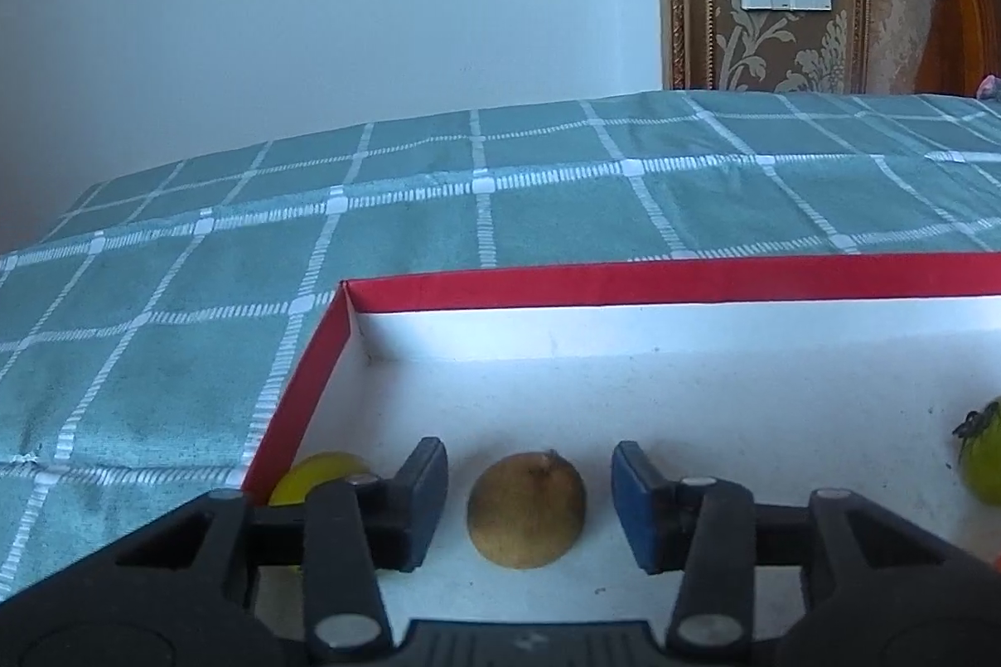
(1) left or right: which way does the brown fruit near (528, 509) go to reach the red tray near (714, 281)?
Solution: right
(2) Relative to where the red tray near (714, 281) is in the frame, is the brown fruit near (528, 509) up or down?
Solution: down
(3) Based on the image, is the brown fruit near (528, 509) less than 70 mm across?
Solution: yep
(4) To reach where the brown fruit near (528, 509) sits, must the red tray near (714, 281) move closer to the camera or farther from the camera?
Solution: closer
